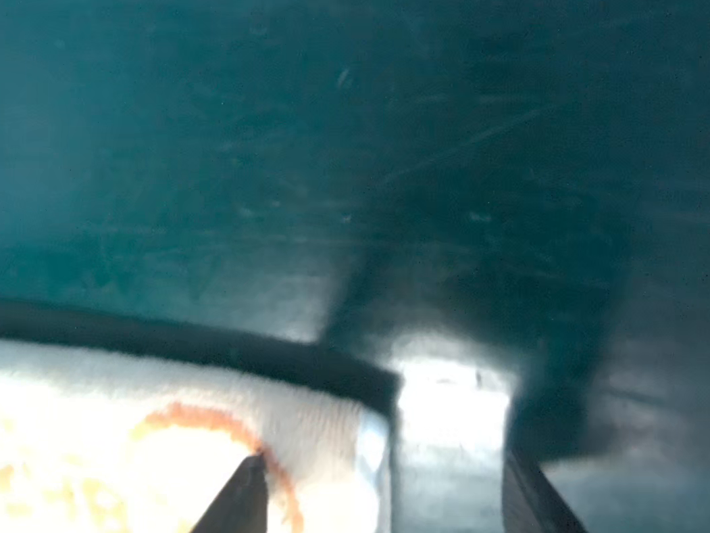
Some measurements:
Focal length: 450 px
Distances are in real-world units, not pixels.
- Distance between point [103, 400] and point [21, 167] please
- 55 mm
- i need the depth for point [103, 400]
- 114 mm
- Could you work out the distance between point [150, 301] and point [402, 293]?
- 62 mm
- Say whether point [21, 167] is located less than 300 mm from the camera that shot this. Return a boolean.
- true
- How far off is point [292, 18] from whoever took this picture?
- 78 mm
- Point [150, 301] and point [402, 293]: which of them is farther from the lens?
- point [150, 301]
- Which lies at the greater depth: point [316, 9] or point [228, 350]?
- point [228, 350]
